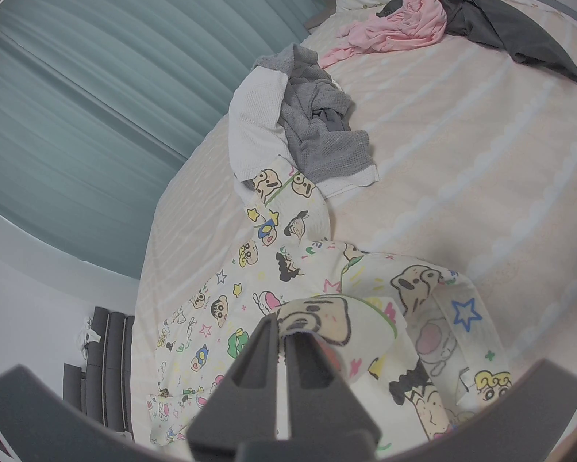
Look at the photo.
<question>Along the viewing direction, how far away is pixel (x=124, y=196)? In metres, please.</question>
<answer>1.213 m.</answer>
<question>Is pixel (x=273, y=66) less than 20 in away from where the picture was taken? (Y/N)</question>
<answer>Y.</answer>
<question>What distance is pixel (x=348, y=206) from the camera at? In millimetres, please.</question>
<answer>232 mm.</answer>
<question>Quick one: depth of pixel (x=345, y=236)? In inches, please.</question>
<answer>8.6 in.</answer>
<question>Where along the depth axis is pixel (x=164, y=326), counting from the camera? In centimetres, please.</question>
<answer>39.8 cm.</answer>
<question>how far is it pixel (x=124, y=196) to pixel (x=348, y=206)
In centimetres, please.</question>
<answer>174.7 cm.</answer>
